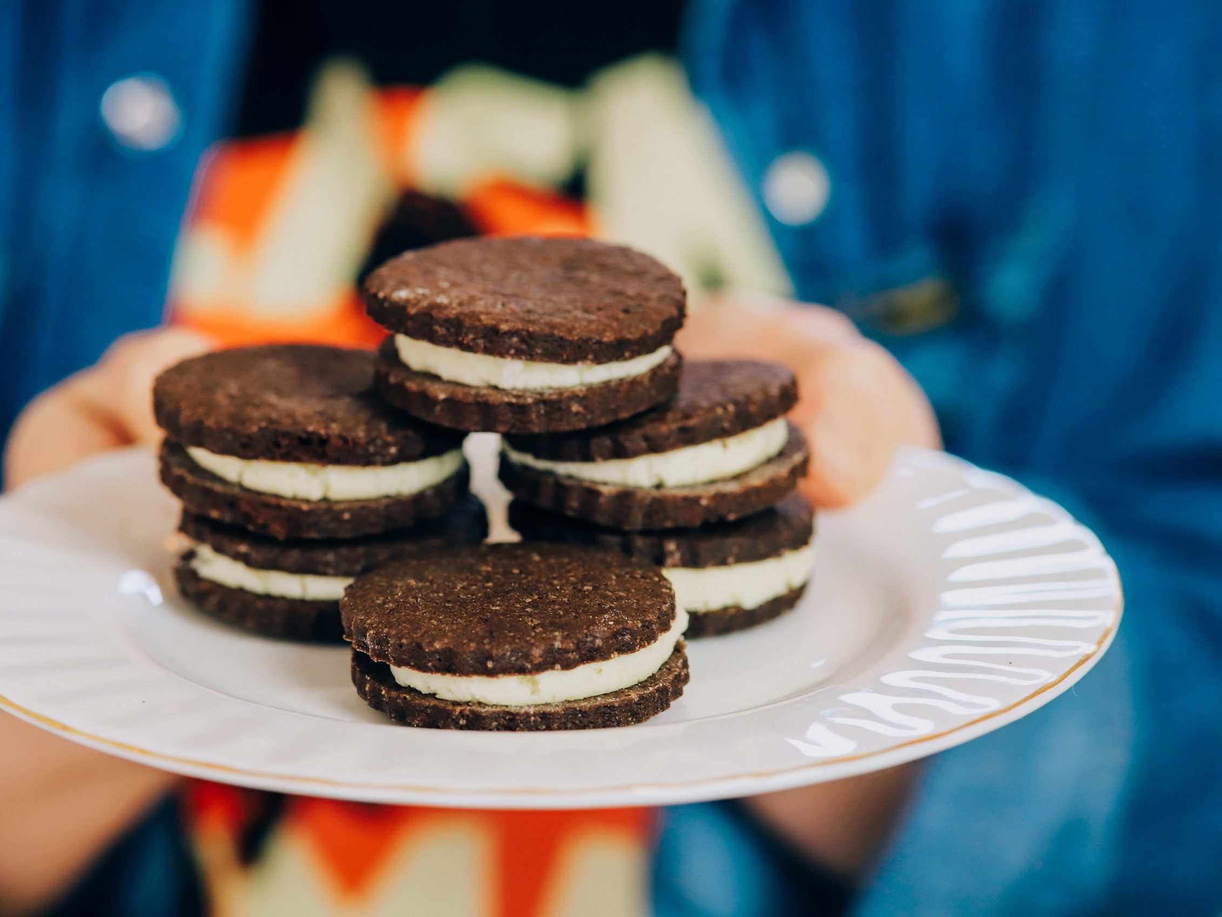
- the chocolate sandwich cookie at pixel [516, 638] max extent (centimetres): 5.4
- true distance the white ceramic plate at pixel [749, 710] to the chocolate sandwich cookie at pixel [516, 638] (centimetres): 4.0
